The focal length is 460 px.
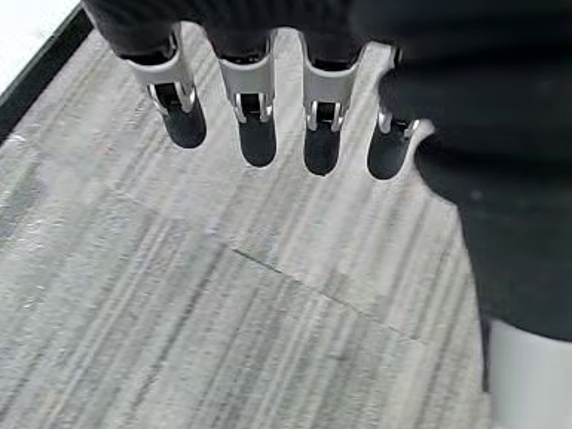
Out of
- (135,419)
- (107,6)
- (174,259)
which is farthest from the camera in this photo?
(174,259)

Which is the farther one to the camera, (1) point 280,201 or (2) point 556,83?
(1) point 280,201

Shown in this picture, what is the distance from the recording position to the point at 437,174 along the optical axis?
6.6 cm

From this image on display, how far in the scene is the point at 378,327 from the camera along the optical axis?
63.0cm

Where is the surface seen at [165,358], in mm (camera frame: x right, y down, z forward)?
(-149, 178, 562)

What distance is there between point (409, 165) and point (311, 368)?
0.354m

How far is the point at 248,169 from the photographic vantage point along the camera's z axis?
0.693 m

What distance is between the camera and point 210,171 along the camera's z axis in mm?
679

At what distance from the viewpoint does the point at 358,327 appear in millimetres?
626

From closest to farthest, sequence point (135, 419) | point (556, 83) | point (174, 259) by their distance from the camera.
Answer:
1. point (556, 83)
2. point (135, 419)
3. point (174, 259)

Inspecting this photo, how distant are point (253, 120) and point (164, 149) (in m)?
0.524

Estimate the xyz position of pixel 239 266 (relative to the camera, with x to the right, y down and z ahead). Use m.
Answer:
(-0.063, 0.071, 0.630)

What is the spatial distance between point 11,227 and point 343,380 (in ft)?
1.524

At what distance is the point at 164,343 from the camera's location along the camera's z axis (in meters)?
0.569

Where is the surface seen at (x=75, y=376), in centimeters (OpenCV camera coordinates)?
(-24.9, 19.1, 53.3)

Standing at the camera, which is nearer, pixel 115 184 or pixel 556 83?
pixel 556 83

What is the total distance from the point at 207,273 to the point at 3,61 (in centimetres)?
35.6

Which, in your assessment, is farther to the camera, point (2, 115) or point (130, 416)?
point (2, 115)

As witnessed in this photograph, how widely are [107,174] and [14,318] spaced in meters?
0.218

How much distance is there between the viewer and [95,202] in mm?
625

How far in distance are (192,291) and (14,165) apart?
0.282m

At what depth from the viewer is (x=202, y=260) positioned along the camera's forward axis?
0.623 metres

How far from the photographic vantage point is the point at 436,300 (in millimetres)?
660
